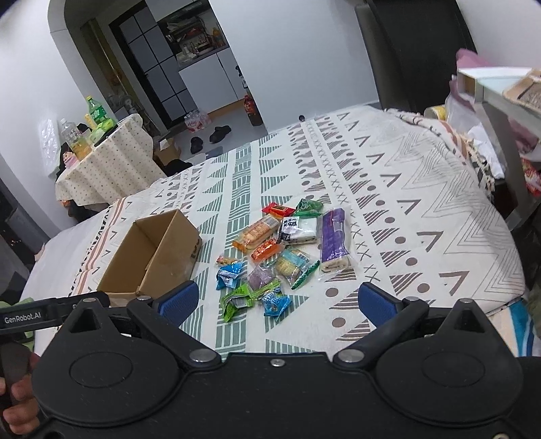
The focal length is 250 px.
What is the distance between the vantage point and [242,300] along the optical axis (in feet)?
1.236

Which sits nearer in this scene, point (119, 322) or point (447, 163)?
point (119, 322)

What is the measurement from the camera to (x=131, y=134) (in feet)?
3.451

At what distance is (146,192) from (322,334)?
846 mm

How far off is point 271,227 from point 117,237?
602 millimetres

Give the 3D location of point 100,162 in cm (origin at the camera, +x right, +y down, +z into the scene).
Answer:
(-80.1, -26.8, 91.4)

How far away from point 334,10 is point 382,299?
5.696 feet

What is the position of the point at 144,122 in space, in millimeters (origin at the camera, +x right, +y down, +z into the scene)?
(-1837, -1378, 2942)

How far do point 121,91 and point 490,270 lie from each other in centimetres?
389.1

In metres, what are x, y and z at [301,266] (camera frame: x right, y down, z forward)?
(0.038, 0.068, 0.382)

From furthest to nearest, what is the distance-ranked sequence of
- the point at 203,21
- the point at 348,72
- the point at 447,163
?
the point at 203,21, the point at 348,72, the point at 447,163

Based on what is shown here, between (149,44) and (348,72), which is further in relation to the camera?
(149,44)

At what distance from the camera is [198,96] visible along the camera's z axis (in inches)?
101.86

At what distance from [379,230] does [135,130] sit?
1.205 metres

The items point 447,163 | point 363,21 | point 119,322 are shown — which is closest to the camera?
point 119,322

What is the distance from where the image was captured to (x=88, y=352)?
46mm

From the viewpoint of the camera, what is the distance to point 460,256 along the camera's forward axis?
288mm

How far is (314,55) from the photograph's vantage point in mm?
1364

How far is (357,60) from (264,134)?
0.923 meters

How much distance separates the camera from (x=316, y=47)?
4.336 feet

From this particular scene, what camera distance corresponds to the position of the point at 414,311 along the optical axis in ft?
0.248

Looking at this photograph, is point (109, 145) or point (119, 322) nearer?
point (119, 322)

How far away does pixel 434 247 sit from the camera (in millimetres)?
322
